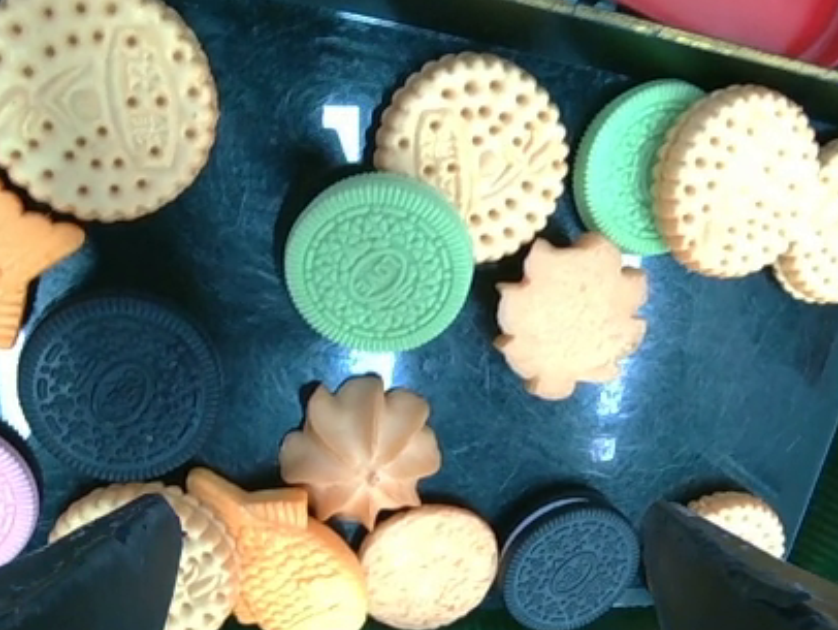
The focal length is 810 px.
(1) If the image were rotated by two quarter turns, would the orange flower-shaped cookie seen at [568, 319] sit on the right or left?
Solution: Left.
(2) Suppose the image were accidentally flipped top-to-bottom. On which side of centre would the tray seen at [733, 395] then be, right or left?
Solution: Right.
